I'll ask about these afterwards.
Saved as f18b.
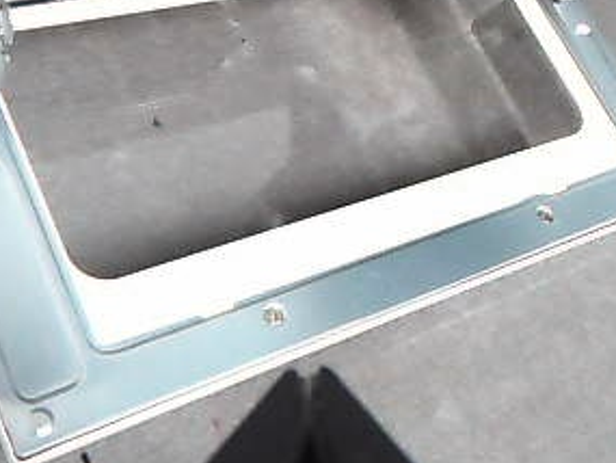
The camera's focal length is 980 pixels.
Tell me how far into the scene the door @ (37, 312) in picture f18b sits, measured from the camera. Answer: approx. 10.8 inches
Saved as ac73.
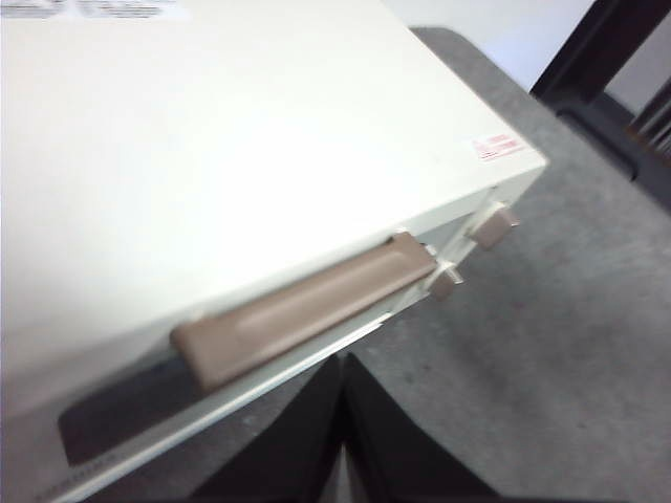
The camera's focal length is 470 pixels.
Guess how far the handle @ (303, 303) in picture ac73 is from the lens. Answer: approx. 8.2 inches
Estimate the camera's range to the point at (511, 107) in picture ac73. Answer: approx. 34.1 inches
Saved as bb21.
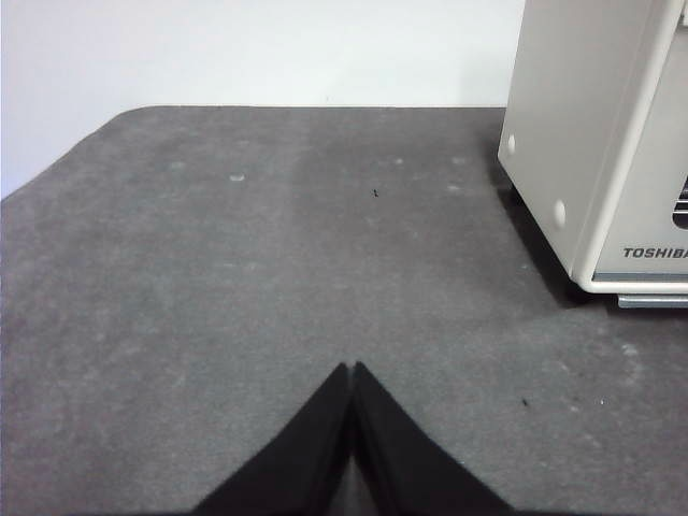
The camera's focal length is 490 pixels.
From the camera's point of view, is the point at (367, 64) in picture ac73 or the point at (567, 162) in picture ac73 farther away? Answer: the point at (567, 162) in picture ac73
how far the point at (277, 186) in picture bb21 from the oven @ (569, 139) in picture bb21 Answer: approx. 10.9 inches
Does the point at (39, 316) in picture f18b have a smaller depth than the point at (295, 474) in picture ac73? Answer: no
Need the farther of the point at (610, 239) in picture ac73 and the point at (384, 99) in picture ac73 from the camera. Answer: the point at (610, 239) in picture ac73
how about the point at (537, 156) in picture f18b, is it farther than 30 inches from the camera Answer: no
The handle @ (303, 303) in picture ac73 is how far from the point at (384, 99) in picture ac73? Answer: approx. 6.5 inches
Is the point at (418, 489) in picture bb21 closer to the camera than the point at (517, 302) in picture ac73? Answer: yes
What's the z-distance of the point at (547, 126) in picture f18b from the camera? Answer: approx. 17.7 inches
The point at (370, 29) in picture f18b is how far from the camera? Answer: approx. 16.9 inches
